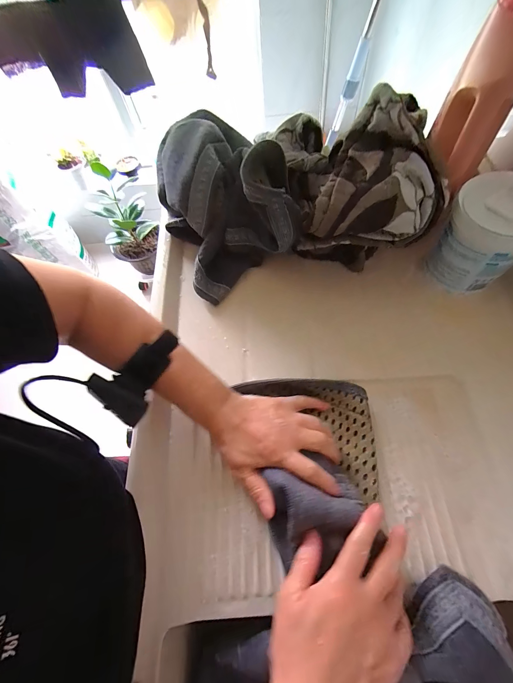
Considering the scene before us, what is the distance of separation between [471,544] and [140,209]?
1513mm

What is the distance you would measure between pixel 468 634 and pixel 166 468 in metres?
0.337

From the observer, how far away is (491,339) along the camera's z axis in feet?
1.305

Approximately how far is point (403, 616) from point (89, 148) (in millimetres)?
1909

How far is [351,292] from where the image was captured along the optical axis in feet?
1.572

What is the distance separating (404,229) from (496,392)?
9.59 inches

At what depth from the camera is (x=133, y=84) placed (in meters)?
1.121

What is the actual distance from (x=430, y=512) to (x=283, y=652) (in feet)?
0.711

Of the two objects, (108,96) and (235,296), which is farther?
(108,96)

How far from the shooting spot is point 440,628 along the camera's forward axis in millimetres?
266

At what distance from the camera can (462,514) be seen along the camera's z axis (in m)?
0.339

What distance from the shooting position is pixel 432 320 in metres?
0.431

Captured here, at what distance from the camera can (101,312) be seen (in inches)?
11.65

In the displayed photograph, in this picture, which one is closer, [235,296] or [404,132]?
[404,132]

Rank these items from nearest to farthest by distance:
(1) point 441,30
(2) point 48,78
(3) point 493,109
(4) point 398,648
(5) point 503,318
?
(4) point 398,648
(3) point 493,109
(5) point 503,318
(1) point 441,30
(2) point 48,78

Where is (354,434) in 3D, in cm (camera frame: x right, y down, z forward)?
(12.4, 11.8, 36.8)

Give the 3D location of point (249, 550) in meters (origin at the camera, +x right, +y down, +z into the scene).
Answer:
(-0.008, 0.235, 0.325)

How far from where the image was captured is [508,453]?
356 millimetres

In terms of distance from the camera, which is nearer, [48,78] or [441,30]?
[441,30]

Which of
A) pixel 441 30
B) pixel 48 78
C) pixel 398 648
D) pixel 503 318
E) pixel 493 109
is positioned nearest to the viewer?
pixel 398 648

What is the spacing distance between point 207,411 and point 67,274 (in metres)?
0.204

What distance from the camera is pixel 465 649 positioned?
0.843ft

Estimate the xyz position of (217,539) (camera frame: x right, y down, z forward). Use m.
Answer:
(-0.044, 0.226, 0.332)
